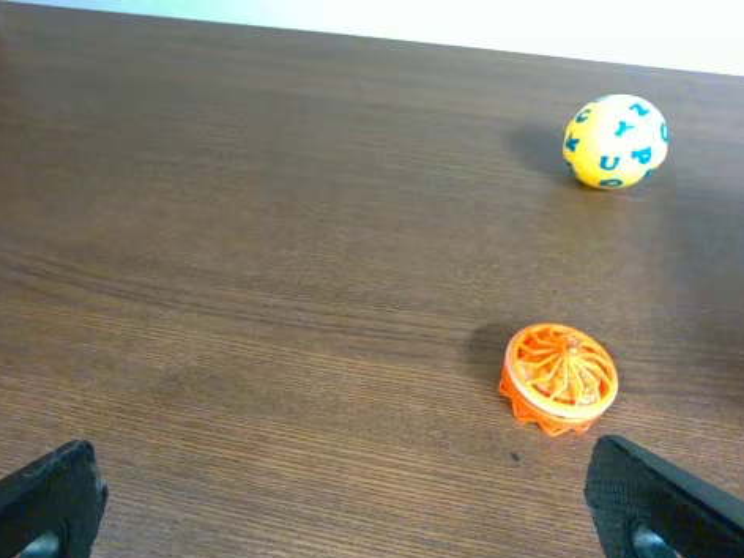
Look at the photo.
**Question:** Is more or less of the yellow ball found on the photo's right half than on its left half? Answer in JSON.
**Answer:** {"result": "more"}

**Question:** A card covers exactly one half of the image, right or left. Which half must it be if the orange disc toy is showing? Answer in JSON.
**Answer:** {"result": "left"}

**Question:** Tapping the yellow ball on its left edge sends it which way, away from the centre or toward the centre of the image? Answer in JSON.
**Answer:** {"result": "away from the centre"}

